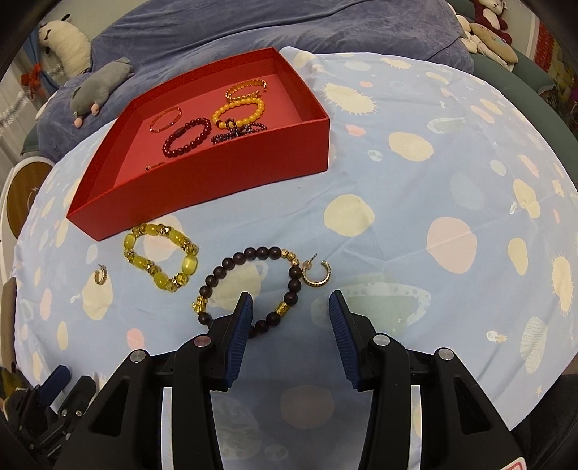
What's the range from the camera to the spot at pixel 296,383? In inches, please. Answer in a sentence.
The distance from the camera to the spot at pixel 296,383 is 4.2 inches.
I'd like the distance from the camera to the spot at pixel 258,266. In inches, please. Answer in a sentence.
The z-distance from the camera to the spot at pixel 258,266 is 5.6 inches.
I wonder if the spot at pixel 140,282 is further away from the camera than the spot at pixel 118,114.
No.
